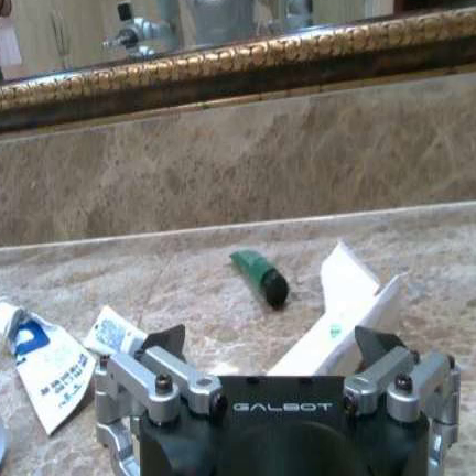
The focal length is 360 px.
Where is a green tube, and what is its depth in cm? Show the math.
Location: (260, 276)
Edge pixels: (251, 285), (273, 266)
Size in pixels = √((273 − 251)² + (285 − 266)²) = 29 px
Real size ≈ 2.9 cm
Depth = focal length × real size ÷ size in pixels = 360 × 2.9 ÷ 29 = 36.0 cm
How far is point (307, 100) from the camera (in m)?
0.447
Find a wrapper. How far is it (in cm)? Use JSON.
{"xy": [348, 302], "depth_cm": 29.6}
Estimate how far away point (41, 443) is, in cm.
26.1
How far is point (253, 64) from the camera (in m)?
0.434
